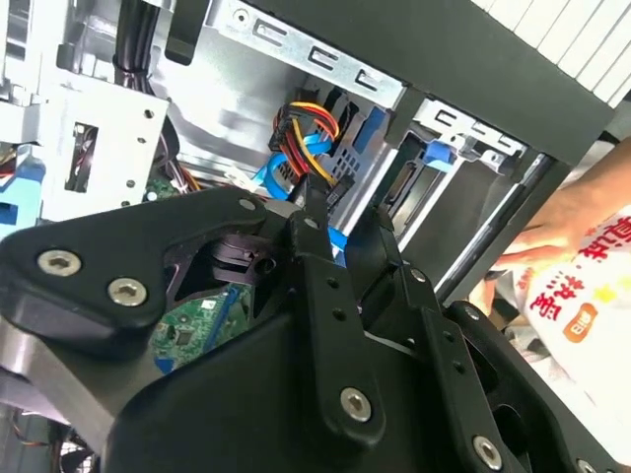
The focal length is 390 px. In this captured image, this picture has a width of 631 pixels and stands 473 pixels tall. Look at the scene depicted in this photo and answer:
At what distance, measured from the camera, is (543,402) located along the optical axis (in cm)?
9.0

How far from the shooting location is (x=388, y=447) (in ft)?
0.216

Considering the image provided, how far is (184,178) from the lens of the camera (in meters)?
0.259

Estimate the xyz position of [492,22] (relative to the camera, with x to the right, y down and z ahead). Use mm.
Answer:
(73, -86, 157)

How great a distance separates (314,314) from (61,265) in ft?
0.149

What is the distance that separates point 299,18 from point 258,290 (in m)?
0.092

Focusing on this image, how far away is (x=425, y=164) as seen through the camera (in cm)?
21.3

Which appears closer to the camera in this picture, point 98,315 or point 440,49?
point 98,315

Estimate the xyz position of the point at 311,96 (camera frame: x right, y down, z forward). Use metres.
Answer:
(-0.002, -0.105, 0.297)

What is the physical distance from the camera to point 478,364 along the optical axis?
107 mm

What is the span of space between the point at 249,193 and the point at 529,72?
14.6cm

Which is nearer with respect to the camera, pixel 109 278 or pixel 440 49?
pixel 109 278

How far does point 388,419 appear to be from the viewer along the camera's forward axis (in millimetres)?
71

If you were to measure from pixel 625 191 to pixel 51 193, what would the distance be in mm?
613

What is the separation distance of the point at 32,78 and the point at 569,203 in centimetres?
54.0

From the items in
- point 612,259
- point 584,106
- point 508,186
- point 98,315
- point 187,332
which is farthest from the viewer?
point 612,259

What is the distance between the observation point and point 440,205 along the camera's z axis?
0.297 m

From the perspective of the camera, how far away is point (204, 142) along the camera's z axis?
32.5 cm

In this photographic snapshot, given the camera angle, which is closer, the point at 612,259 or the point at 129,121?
the point at 129,121

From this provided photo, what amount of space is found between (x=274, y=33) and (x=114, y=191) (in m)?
0.087

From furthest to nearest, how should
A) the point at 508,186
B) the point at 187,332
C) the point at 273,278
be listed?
the point at 187,332 → the point at 508,186 → the point at 273,278

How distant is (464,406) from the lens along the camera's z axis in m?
0.073

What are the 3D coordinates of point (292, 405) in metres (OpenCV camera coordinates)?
(-0.004, 0.029, 0.066)
